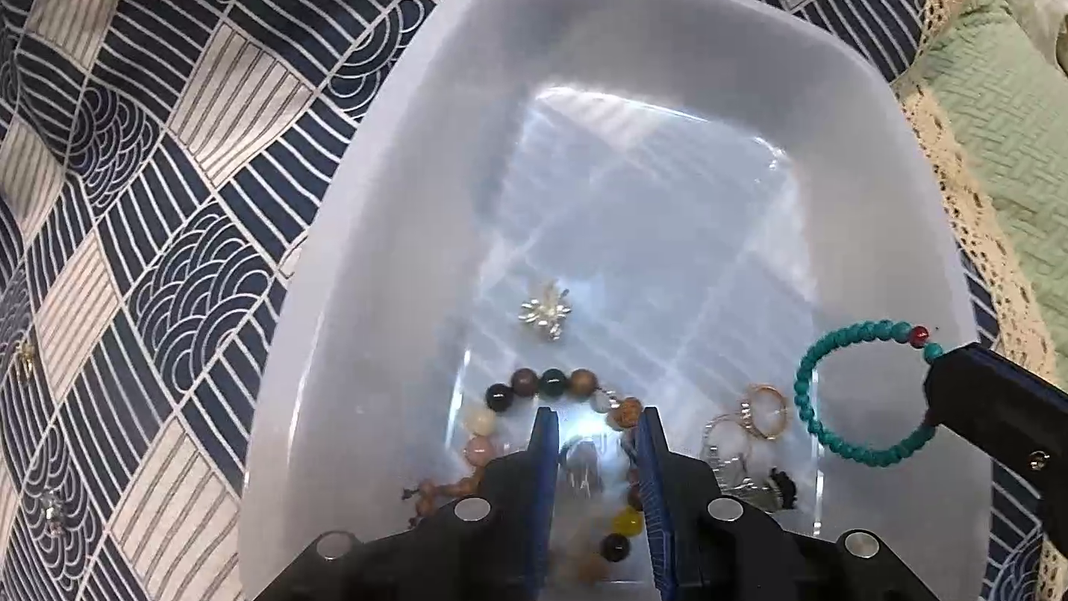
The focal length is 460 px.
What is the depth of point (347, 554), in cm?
6.4
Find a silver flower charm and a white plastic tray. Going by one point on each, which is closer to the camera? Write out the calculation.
Silver flower charm: at (551, 308), depth ≈ 17.2 cm
White plastic tray: at (663, 143), depth ≈ 21.7 cm
Comparison: 17.2 < 21.7
Closer: silver flower charm
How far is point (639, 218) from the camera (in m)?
0.196
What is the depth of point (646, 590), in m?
0.137
